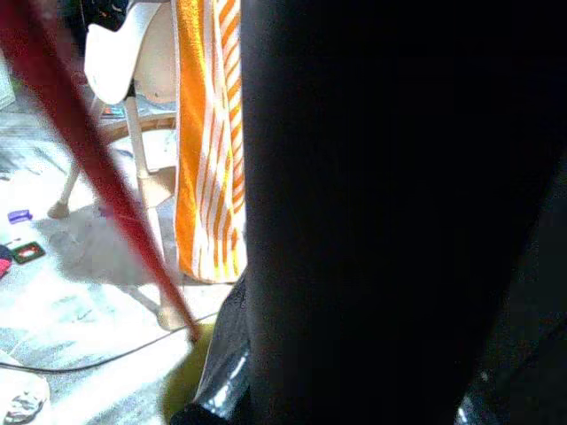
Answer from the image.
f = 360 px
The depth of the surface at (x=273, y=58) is 51 mm.
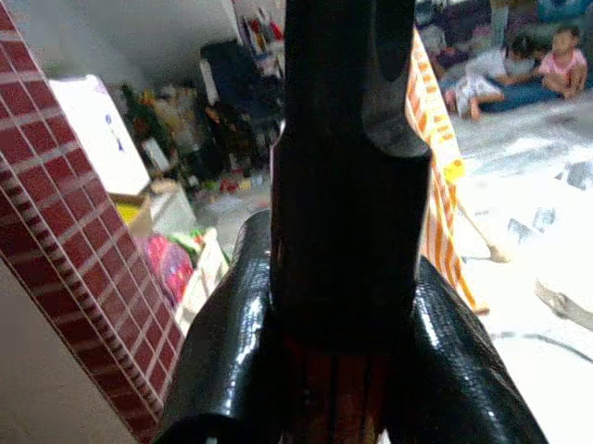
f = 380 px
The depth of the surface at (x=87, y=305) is 504 mm.
